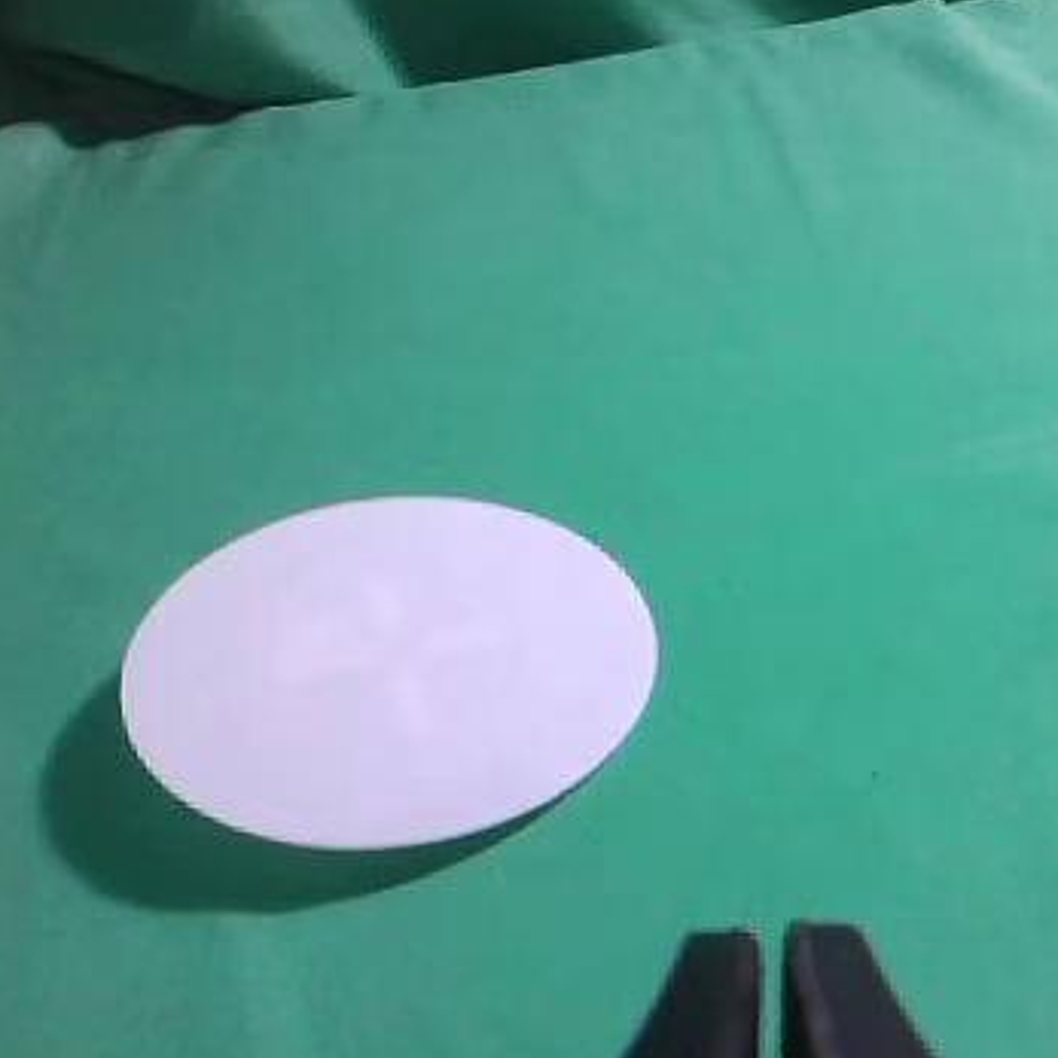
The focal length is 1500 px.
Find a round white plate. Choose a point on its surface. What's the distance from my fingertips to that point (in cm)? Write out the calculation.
Where the fingertips would meet: at (779, 1043), depth ≈ 12.0 cm
Round white plate: at (400, 669), depth ≈ 34.4 cm
Forward = object depth − fingertip depth = 34.4 − 12.0 = 22.4 cm
Right of the fingertips ≈ -8.3 cm
Down from the fingertips ≈ -2.7 cm
Total distance = √(forward² + right² + down²) = √(22.4² + (-8.3)² + (-2.7)²) = 24.0 cm
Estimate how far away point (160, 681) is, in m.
0.339
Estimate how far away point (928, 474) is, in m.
0.399
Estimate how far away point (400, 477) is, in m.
0.423
